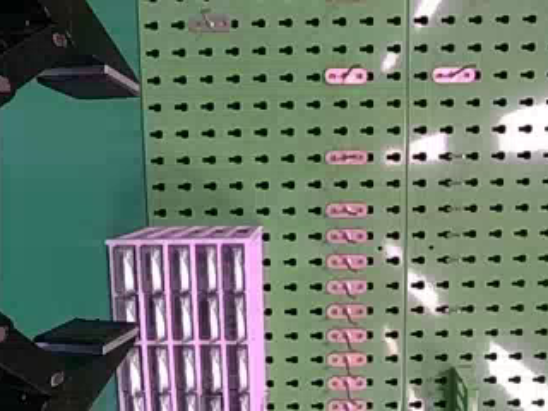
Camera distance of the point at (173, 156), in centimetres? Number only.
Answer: 72
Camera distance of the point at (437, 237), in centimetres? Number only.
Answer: 69
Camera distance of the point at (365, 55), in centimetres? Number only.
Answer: 67
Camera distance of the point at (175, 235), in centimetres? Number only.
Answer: 61
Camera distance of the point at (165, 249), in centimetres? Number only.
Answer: 57
